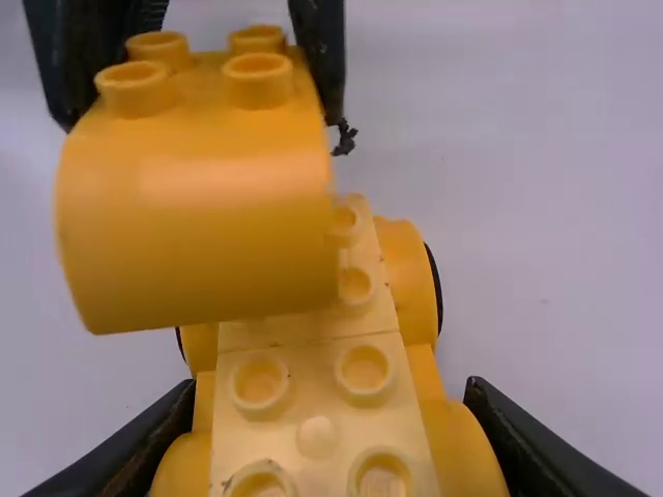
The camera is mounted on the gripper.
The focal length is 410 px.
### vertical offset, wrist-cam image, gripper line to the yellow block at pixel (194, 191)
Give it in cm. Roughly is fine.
Up: 6 cm

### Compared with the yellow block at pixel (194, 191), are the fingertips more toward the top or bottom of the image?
Bottom

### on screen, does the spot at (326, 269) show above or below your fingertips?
Above

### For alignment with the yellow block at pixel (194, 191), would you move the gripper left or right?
Left

